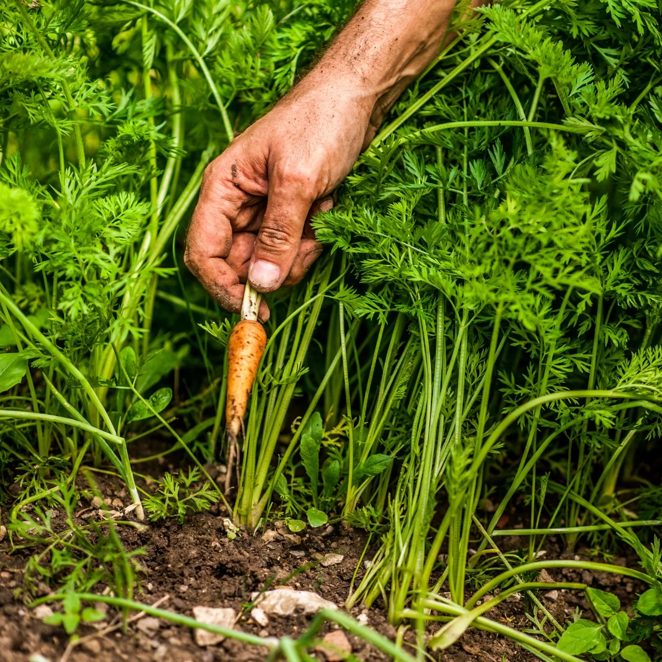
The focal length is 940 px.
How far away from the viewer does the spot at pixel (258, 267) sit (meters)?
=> 0.603
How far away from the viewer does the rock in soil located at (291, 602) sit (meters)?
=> 0.535
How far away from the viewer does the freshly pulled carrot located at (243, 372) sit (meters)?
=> 0.588
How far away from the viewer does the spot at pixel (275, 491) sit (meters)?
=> 0.631
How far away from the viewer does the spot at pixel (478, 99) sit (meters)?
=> 0.632
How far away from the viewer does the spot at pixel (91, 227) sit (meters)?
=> 0.548
